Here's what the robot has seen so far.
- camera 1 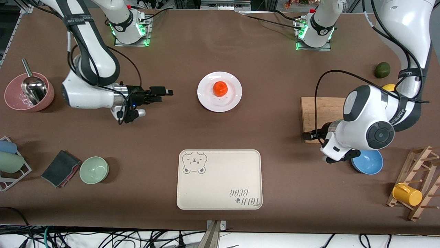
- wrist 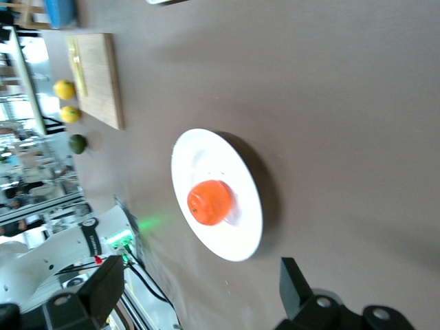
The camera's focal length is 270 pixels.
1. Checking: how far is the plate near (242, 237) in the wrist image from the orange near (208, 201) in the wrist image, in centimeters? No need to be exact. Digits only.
7
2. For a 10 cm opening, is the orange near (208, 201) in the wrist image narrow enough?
yes
